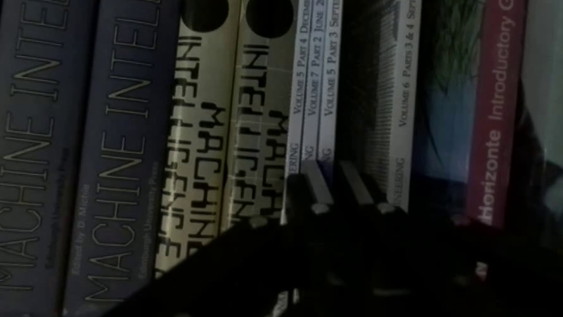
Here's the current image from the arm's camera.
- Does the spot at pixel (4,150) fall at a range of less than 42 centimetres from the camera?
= yes
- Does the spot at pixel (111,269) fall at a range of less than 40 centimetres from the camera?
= yes
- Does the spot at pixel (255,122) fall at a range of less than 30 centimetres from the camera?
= yes
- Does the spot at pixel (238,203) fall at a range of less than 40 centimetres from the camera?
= yes
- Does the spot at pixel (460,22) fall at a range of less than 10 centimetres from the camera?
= no
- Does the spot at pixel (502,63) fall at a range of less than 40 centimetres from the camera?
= yes
